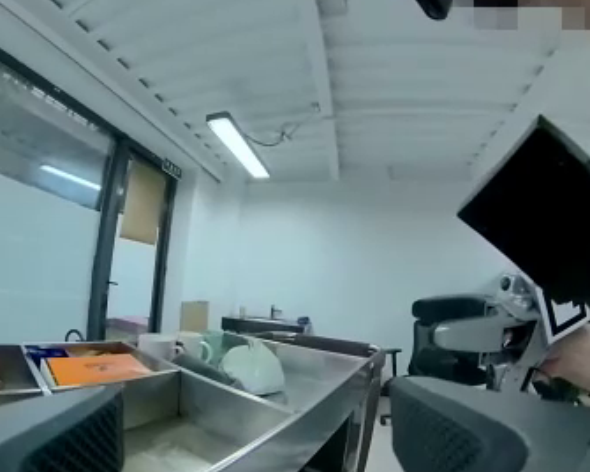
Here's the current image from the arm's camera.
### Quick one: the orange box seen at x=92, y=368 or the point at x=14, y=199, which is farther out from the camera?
The point at x=14, y=199 is deeper.

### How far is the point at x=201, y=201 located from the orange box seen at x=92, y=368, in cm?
About 318.5 centimeters apart.

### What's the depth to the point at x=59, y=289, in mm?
Close to 1704 millimeters.

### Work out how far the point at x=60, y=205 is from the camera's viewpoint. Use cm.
Maybe 174.2 centimeters.

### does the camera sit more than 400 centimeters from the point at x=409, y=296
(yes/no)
No

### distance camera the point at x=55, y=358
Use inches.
The point at x=55, y=358 sits about 10.9 inches away.

